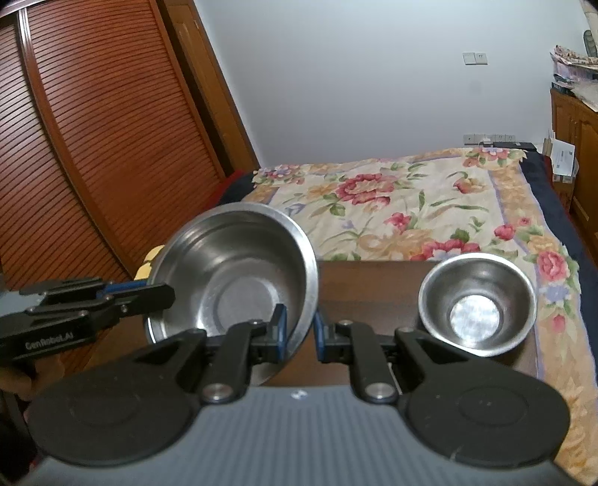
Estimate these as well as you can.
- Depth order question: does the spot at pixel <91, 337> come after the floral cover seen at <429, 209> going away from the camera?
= No
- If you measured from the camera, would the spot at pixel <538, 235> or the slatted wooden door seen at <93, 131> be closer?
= spot at pixel <538, 235>
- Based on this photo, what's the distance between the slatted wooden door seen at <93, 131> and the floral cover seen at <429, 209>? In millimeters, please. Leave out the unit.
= 1249
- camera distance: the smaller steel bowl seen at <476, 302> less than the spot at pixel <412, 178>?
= Yes
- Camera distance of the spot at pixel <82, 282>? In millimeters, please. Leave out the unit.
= 178
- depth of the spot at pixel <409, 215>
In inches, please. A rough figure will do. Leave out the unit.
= 35
